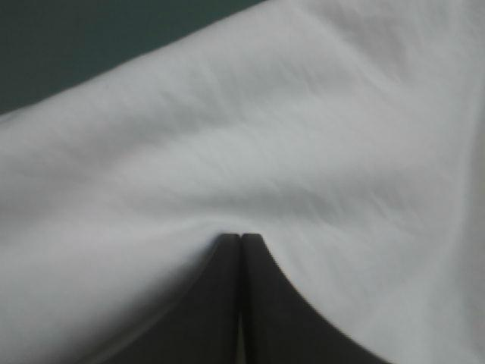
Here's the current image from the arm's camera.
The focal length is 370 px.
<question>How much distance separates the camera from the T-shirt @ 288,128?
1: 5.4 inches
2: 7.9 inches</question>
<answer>1: 5.4 inches</answer>
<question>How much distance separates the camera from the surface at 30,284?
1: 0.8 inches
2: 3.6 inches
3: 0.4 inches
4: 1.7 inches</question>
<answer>2: 3.6 inches</answer>
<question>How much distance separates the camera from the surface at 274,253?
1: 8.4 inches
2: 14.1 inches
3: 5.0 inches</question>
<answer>3: 5.0 inches</answer>
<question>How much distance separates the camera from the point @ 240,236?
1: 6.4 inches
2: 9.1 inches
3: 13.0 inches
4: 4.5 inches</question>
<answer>4: 4.5 inches</answer>
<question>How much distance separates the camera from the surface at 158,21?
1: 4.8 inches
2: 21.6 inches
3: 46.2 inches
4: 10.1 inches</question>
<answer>1: 4.8 inches</answer>
